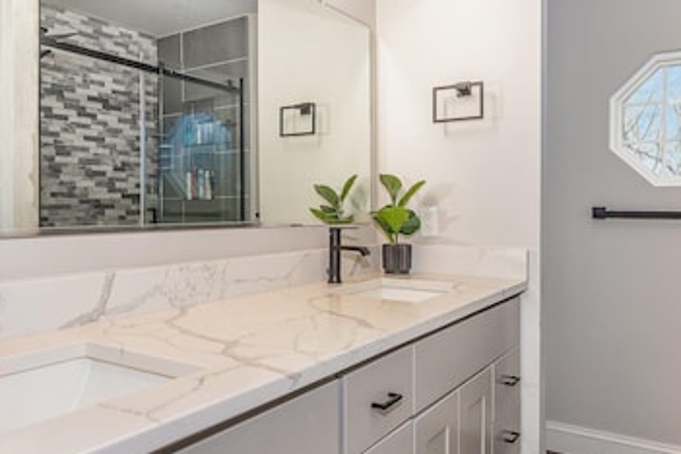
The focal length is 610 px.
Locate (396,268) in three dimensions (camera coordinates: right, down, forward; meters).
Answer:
(0.20, 0.15, 2.26)

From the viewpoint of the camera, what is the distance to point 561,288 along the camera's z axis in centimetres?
291

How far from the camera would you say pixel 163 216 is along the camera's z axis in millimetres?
1484

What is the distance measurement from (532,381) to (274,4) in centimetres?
151

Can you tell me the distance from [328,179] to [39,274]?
119cm

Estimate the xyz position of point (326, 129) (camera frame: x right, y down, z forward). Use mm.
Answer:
(-54, -351, 2181)

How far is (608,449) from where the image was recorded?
111 inches

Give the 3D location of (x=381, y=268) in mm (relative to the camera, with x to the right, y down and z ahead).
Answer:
(151, 160, 2406)

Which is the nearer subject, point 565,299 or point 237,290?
point 237,290

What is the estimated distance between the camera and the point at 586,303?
2.86 meters

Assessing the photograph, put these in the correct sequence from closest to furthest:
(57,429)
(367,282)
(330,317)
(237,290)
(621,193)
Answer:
1. (57,429)
2. (330,317)
3. (237,290)
4. (367,282)
5. (621,193)

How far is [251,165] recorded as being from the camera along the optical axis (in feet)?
5.98

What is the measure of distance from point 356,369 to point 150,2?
1009 mm

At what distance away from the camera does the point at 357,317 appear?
1386mm

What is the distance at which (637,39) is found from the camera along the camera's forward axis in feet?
8.98

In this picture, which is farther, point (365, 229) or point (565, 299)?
point (565, 299)

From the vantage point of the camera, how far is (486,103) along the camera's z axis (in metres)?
2.21

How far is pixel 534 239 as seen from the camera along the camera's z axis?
2.15 metres

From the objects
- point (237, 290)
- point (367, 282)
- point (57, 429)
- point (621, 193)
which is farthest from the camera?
point (621, 193)

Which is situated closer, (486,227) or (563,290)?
(486,227)

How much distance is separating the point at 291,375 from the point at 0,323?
1.90 ft

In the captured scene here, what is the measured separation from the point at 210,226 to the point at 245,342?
2.01ft

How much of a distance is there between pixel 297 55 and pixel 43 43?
3.12ft
